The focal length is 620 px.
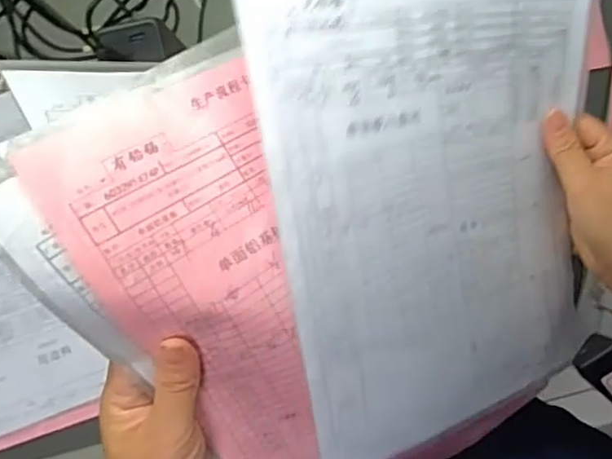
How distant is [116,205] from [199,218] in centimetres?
4.0

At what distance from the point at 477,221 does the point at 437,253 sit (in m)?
0.037

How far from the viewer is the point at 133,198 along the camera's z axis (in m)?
0.324

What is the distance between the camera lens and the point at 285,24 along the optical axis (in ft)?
1.053

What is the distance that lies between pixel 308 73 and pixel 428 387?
0.702 feet

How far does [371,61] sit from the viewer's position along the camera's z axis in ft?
1.135

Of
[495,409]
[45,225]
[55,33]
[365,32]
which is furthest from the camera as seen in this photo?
[55,33]

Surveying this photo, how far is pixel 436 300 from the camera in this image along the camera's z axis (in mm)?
390

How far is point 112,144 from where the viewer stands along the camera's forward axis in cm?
32.1

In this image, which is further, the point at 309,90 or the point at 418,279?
the point at 418,279

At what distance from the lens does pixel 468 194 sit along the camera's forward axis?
39.0 cm

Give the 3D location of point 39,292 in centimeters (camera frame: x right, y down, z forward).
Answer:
(-11.6, 2.7, 31.3)

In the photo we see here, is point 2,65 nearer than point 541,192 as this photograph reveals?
Yes

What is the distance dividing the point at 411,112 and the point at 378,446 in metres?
0.207

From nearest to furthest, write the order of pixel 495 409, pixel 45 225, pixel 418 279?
1. pixel 45 225
2. pixel 418 279
3. pixel 495 409

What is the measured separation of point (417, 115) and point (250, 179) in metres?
0.104

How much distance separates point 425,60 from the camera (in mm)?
358

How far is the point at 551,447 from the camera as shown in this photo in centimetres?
52.5

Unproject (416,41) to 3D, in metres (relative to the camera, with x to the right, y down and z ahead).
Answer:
(0.064, -0.109, 0.353)

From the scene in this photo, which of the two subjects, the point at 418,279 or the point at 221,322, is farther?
the point at 418,279

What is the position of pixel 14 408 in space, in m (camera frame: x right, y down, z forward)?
(-0.254, 0.159, 0.639)

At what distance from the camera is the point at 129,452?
1.160 ft

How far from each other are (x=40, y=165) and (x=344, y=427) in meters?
0.217
